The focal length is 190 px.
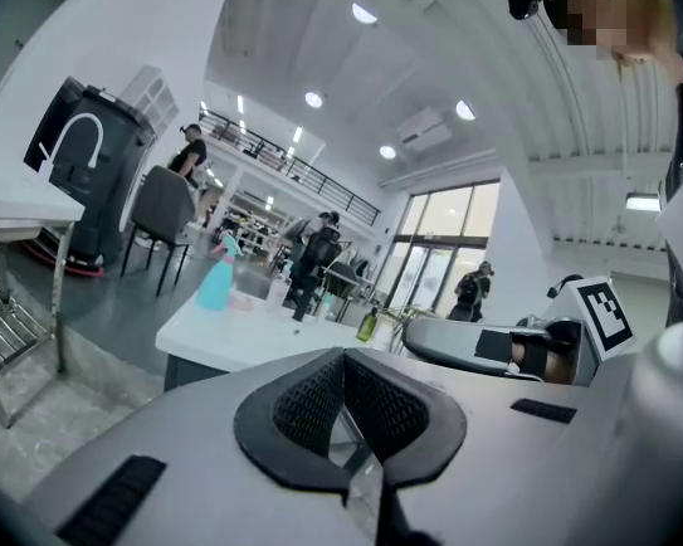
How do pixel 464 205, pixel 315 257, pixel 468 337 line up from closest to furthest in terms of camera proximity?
1. pixel 468 337
2. pixel 315 257
3. pixel 464 205

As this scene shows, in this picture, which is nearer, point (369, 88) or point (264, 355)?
point (264, 355)

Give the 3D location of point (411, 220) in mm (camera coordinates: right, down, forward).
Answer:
(2332, -1699, 5901)

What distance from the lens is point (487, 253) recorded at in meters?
3.213

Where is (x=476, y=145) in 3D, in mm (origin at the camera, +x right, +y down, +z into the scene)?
(3546, -3254, 3703)

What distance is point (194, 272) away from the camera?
71.55 inches

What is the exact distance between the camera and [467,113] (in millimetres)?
2967

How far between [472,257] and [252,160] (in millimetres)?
6449

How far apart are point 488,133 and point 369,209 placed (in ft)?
17.137

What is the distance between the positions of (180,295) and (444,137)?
6053 mm

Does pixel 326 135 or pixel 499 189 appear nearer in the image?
pixel 499 189

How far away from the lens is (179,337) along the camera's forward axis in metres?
0.269

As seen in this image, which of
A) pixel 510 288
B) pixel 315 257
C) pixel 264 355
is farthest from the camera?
pixel 510 288

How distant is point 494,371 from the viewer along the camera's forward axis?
9.8 centimetres

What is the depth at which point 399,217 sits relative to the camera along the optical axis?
6292 millimetres

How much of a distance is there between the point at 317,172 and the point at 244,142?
260.7 centimetres

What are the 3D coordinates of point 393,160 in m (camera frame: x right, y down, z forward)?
(1.788, -3.834, 5.733)

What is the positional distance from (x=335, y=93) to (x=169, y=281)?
234.13 inches

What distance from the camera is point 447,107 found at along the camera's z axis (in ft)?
10.847

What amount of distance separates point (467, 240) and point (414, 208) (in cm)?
251.6

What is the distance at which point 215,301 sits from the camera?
443 millimetres

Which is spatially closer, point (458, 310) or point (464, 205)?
point (458, 310)

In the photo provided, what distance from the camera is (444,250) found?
14.983 ft
